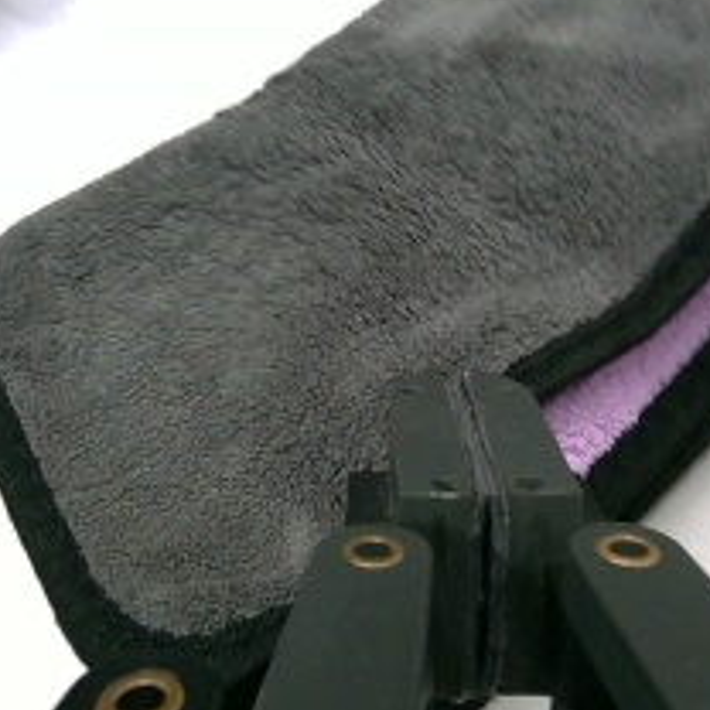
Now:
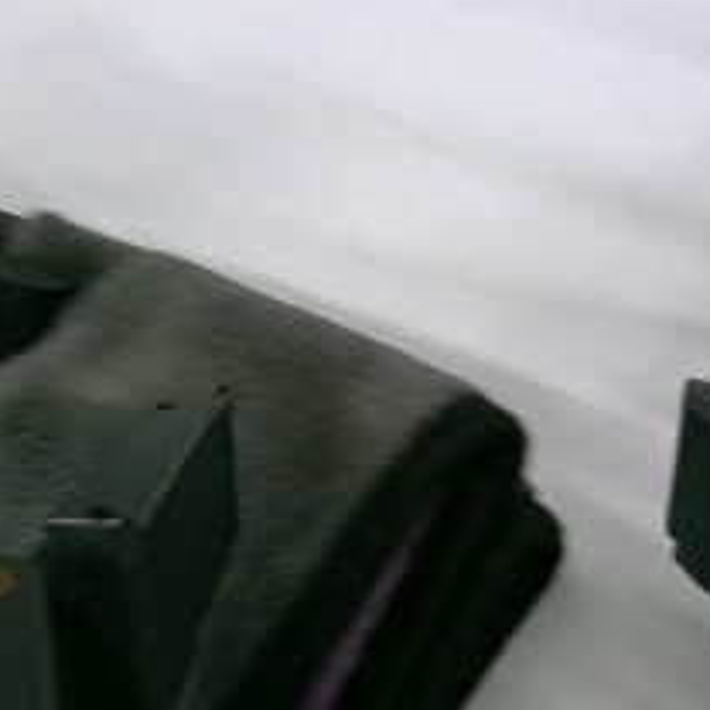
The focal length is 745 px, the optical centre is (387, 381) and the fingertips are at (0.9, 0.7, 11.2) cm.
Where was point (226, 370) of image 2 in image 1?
[679, 22]
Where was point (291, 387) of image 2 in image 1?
out of view
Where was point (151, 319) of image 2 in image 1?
out of view
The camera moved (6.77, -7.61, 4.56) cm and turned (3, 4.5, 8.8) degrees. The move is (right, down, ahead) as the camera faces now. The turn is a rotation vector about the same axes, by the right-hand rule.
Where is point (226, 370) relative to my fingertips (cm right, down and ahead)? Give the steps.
Match in image 1: (679, 22)
Lens distortion: small
Without the rotation = (679, 22) rotated by (-3, -4.5, -8.8) degrees = (555, 43)
Shift in x = 555 − 226 = 329 px
Pixels from centre = 555 − 387 = 168 px
Depth = (focal length × move right − pixels from centre × move ahead) ÷ shift = (745 × 6.77 − 168 × 4.56) ÷ 329 = (5043.65 − 766.08) ÷ 329 = 4277.57 ÷ 329 = 13.0 cm
Right of the camera = (x − centre x) × depth ÷ focal length = (226 − 387) × 13.0 ÷ 745 = -2.8 cm
Down from the camera = (y − centre y) × depth ÷ focal length = (370 − 381) × 13.0 ÷ 745 = -0.2 cm
From the fingertips = (right, down, depth) − fingertips = (-2.8, -0.2, 13.0) − (0.9, 0.7, 11.2) = (-3.7, -0.9, 1.8) cm
Would the fingertips close on that exact spot? no
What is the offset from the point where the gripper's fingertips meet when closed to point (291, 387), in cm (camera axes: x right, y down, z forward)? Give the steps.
Match in image 1: out of view, so can't triangulate
Estimated depth ≈ 11.9 cm
Right of the camera = (x − centre x) × depth ÷ focal length = (291 − 387) × 11.9 ÷ 745 = -1.5 cm
Down from the camera = (y − centre y) × depth ÷ focal length = (387 − 381) × 11.9 ÷ 745 = 0.1 cm
From the fingertips = (right, down, depth) − fingertips = (-1.5, 0.1, 11.9) − (0.9, 0.7, 11.2) = (-2.4, -0.6, 0.7) cm
Would the fingertips close on that exact spot? maybe
